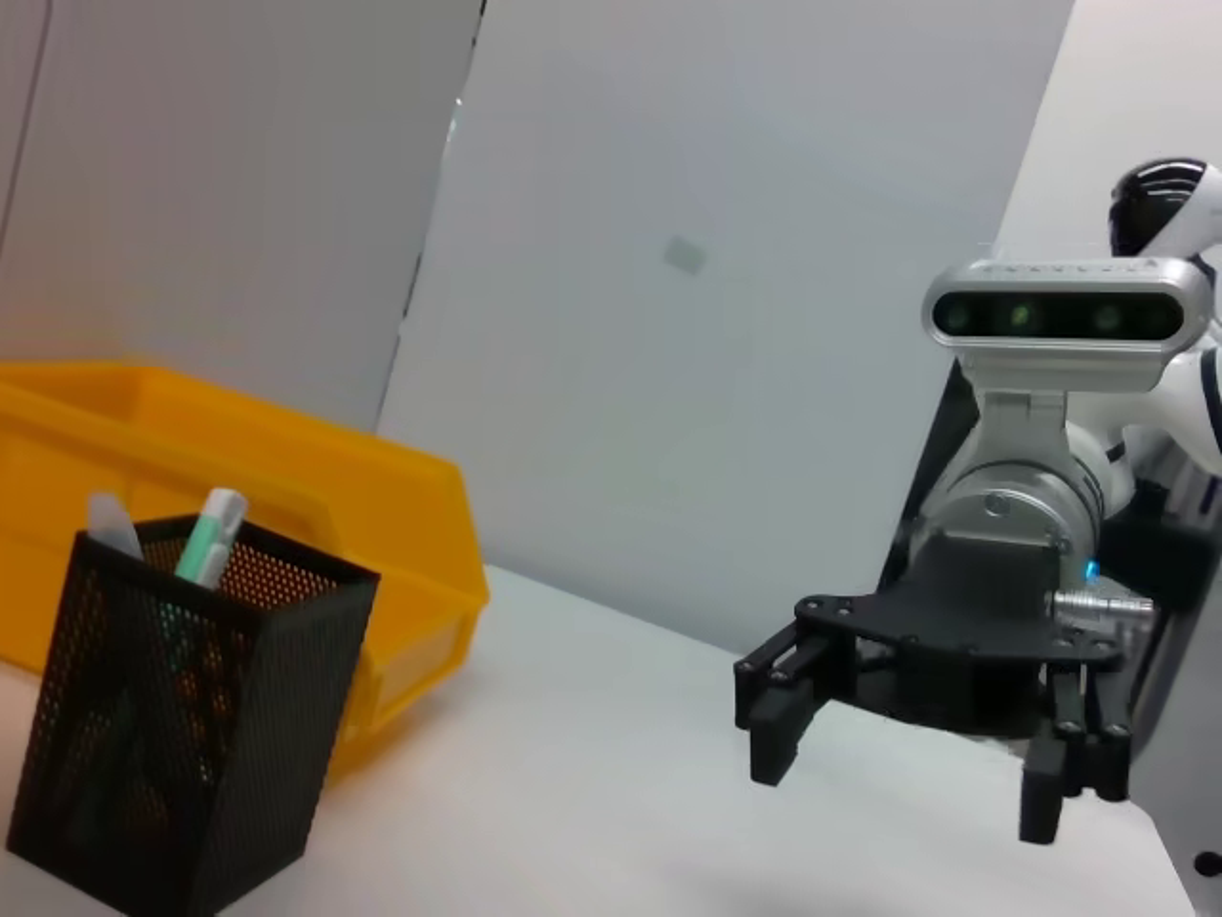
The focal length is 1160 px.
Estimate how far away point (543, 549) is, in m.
0.894
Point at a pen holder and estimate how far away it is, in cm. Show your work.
Location: (174, 734)
Opposite edges: (46, 665), (333, 745)
Apparent size = √((333 − 46)² + (745 − 665)²) = 298 px
True size ≈ 9.8 cm
Distance from the camera = focal length × true size / apparent size = 1160 × 9.8 / 298 = 38.1 cm
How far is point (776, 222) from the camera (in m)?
0.830
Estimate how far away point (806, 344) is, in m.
0.838
